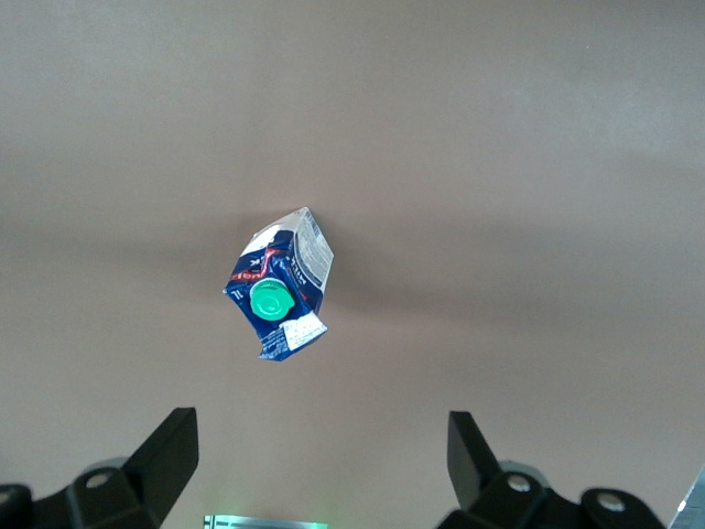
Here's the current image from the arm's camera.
In this picture, how far from the camera is the spot at pixel 110,53?
A) 87.2 cm
B) 44.0 cm
Answer: B)
distance from the spot at pixel 624,127 to the spot at pixel 435,401?
A) 42.1 cm
B) 85.1 cm
Answer: A)
How far apart are the spot at pixel 306,220 and the spot at pixel 327,66 in real space, point to point?
A) 11.3 cm
B) 16.7 cm
Answer: B)
Which one's further back, the spot at pixel 525,146 or the spot at pixel 345,408?
A) the spot at pixel 345,408
B) the spot at pixel 525,146
Answer: A)
What is the depth value of the spot at pixel 435,401?
A) 114.7 cm
B) 60.5 cm
Answer: B)
